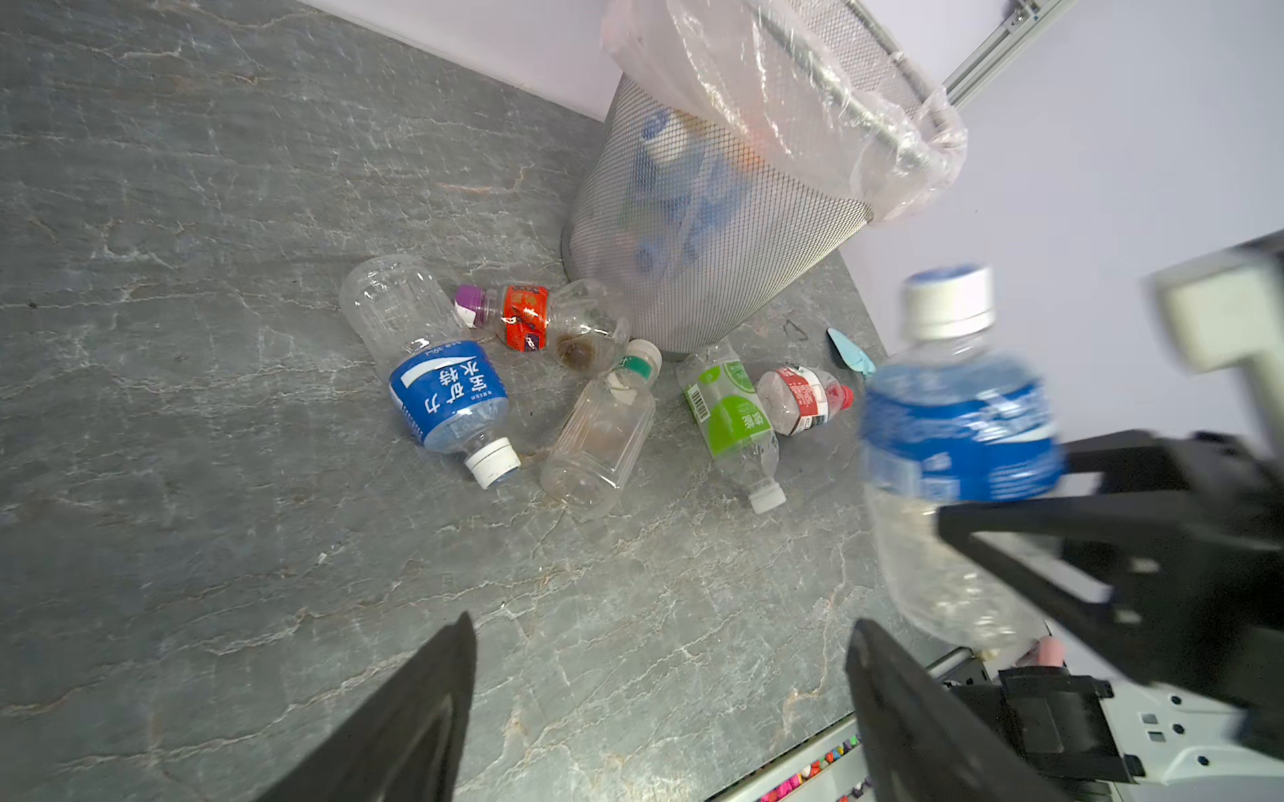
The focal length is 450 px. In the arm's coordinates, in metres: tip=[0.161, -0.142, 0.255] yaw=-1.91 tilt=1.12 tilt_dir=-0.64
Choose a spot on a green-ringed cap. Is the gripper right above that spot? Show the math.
Green-ringed cap: at (644, 356)
Where the gripper would land: (432, 688)
Error right in the image: about 0.122 m
Error up in the image: about 0.249 m
Image right, in the arm's axes = (cos(yaw), sin(yaw)) = (cos(-1.91), sin(-1.91)) = (-0.333, -0.943)
Image up, in the arm's axes = (-sin(yaw), cos(yaw)) = (0.943, -0.333)
Move = error right * image right + error up * image up = 0.122 * (-0.333, -0.943) + 0.249 * (0.943, -0.333) = (0.194, -0.198) m
New position = tip + move = (0.161, -0.142) + (0.194, -0.198) = (0.355, -0.340) m
Length of the move = sqrt(0.194^2 + (-0.198)^2) = 0.277 m
Lined up (within 0.02 m)? 0.277 >= 0.02, so no
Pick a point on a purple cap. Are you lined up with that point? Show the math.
Purple cap: at (469, 299)
Where the gripper would land: (432, 688)
Error right in the image: about -0.036 m (measured in the arm's xy plane; from this camera angle, the point appears right of the landing spot)
Error up in the image: about 0.251 m
Image right, in the arm's axes = (cos(yaw), sin(yaw)) = (cos(-1.91), sin(-1.91)) = (-0.333, -0.943)
Image up, in the arm's axes = (-sin(yaw), cos(yaw)) = (0.943, -0.333)
Move = error right * image right + error up * image up = -0.036 * (-0.333, -0.943) + 0.251 * (0.943, -0.333) = (0.249, -0.050) m
New position = tip + move = (0.161, -0.142) + (0.249, -0.050) = (0.410, -0.192) m
Length of the move = sqrt(0.249^2 + (-0.050)^2) = 0.254 m
Lined up (within 0.02 m)? 0.254 >= 0.02, so no
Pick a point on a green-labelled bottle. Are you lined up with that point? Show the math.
Green-labelled bottle: at (729, 410)
Where the gripper would land: (432, 688)
Error right in the image: about 0.209 m
Error up in the image: about 0.214 m
Image right, in the arm's axes = (cos(yaw), sin(yaw)) = (cos(-1.91), sin(-1.91)) = (-0.333, -0.943)
Image up, in the arm's axes = (-sin(yaw), cos(yaw)) = (0.943, -0.333)
Move = error right * image right + error up * image up = 0.209 * (-0.333, -0.943) + 0.214 * (0.943, -0.333) = (0.132, -0.268) m
New position = tip + move = (0.161, -0.142) + (0.132, -0.268) = (0.293, -0.410) m
Length of the move = sqrt(0.132^2 + (-0.268)^2) = 0.299 m
Lined up (within 0.02 m)? 0.299 >= 0.02, so no
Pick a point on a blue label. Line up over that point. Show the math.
Blue label: at (445, 388)
Where the gripper would land: (432, 688)
Error right in the image: about -0.037 m (measured in the arm's xy plane; from this camera angle, the point appears right of the landing spot)
Error up in the image: about 0.154 m
Image right, in the arm's axes = (cos(yaw), sin(yaw)) = (cos(-1.91), sin(-1.91)) = (-0.333, -0.943)
Image up, in the arm's axes = (-sin(yaw), cos(yaw)) = (0.943, -0.333)
Move = error right * image right + error up * image up = -0.037 * (-0.333, -0.943) + 0.154 * (0.943, -0.333) = (0.158, -0.016) m
New position = tip + move = (0.161, -0.142) + (0.158, -0.016) = (0.319, -0.158) m
Length of the move = sqrt(0.158^2 + (-0.016)^2) = 0.159 m
Lined up before moving (within 0.02 m)? 0.159 >= 0.02, so no
